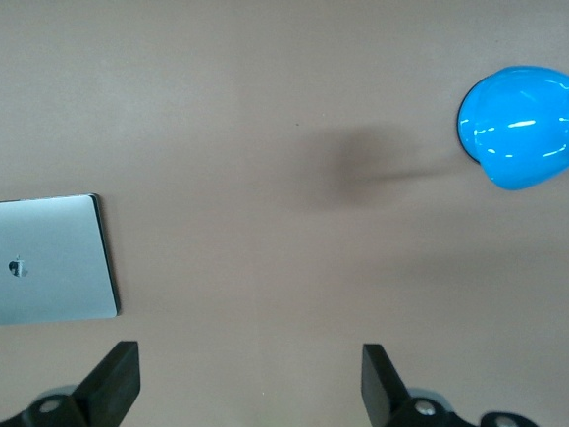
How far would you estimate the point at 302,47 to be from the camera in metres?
0.561

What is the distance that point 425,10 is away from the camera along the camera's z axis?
1.808 feet

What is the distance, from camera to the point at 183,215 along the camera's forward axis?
609 mm

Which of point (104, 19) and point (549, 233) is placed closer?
point (104, 19)

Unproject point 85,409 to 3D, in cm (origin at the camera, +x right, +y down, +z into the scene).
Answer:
(-5.9, 5.8, 11.1)

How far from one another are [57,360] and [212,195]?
16.12 inches

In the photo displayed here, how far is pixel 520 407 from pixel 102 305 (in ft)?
2.448

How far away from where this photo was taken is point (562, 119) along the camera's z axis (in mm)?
313

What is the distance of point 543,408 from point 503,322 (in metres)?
0.183

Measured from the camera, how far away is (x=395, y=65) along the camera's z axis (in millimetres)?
566

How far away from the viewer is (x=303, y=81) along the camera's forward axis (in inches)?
22.47

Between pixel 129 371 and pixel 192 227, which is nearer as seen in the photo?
pixel 129 371

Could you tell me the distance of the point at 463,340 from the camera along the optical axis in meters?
0.645

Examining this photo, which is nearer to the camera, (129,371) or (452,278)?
(129,371)

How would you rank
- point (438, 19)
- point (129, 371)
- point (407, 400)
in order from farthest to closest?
point (438, 19)
point (129, 371)
point (407, 400)

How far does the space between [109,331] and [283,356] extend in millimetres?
303

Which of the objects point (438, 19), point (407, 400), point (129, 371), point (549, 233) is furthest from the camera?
point (549, 233)

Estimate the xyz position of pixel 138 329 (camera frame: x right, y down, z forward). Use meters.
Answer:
(-0.250, 0.199, 0.646)

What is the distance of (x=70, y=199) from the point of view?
597 millimetres

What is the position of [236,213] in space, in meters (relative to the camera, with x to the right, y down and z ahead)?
(-0.076, 0.000, 0.608)

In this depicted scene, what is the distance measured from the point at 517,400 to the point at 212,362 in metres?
0.538

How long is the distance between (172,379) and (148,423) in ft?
0.335

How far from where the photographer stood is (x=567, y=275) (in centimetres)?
62.3
